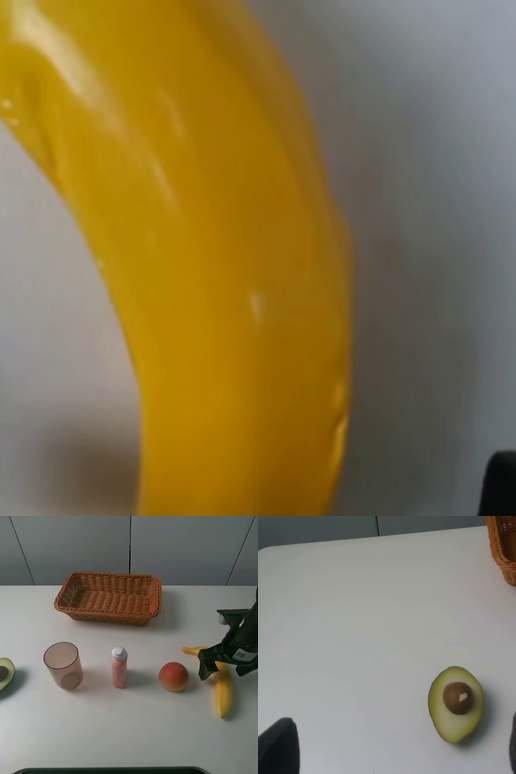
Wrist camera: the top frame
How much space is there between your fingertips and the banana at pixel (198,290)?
0.043 m
